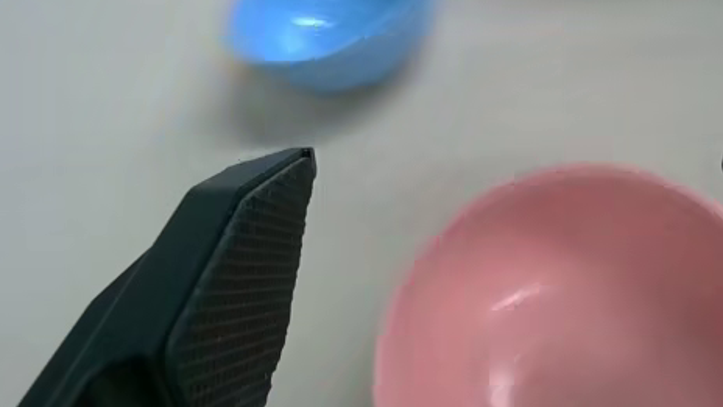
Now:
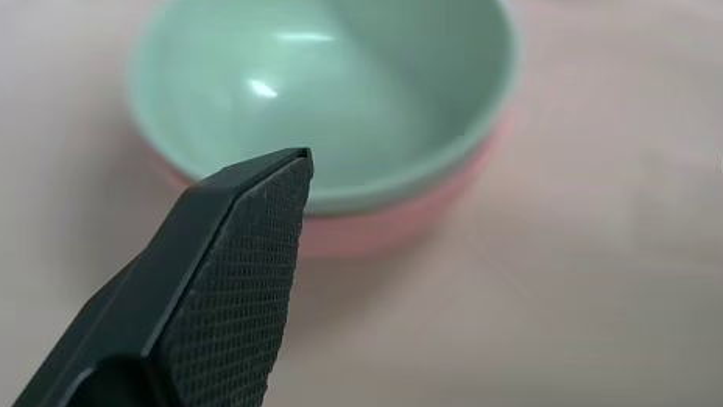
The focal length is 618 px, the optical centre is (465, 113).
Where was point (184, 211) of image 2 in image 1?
on the gripper
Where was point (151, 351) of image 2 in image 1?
on the gripper
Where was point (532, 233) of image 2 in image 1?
out of view
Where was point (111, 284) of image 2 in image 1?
on the gripper
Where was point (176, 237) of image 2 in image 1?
on the gripper
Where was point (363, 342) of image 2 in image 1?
out of view
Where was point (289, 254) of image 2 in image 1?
on the gripper
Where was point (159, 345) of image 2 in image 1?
on the gripper
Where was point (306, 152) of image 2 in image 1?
on the gripper
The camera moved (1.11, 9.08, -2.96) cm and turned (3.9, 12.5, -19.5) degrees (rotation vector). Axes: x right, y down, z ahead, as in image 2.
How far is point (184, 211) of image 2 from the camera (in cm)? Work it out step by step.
Same point in image 1: it moves with the camera, so can't triangulate
Depth by eye ≈ 7.3 cm
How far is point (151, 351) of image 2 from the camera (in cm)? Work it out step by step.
Same point in image 1: it moves with the camera, so can't triangulate
Depth by eye ≈ 5.5 cm
